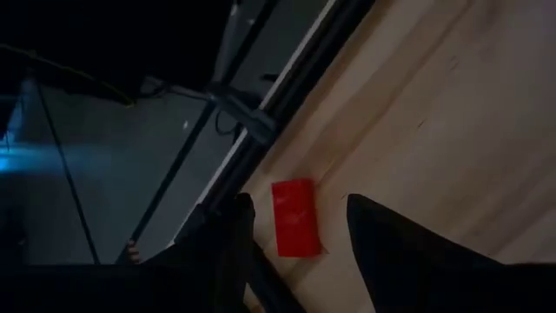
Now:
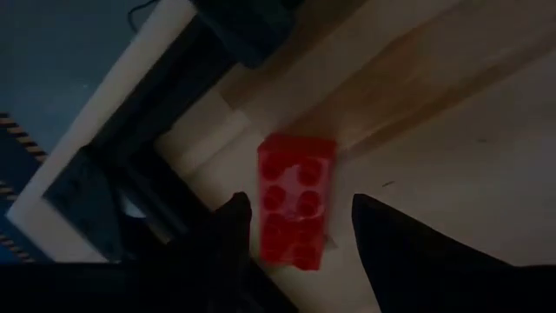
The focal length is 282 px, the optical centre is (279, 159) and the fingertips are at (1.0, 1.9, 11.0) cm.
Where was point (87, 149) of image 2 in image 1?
[199, 204]
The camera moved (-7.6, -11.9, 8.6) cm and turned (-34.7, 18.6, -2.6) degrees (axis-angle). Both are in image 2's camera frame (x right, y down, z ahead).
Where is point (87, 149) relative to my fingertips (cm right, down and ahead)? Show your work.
Same point in image 1: (199, 204)
Lens distortion: small
Without the rotation = (199, 204) rotated by (34.7, -18.6, 2.6) degrees = (68, 6)
Parallax in y = 6 − 149 = -143 px
Pixels from centre = 6 − 159 = -153 px
Depth = (focal length × move down − pixels from centre × move ahead) ÷ parallax = (282 × (-11.9) − (-153) × 8.6) ÷ (-143) = (-3355.8 − (-1315.8)) ÷ (-143) = -2040 ÷ (-143) = 14.3 cm
Right of the camera ≈ -9.9 cm
Down from the camera ≈ -0.5 cm
From the fingertips = (right, down, depth) − fingertips = (-9.9, -0.5, 14.3) − (1.0, 1.9, 11.0) = (-10.9, -2.4, 3.3) cm
Between the fingers? no
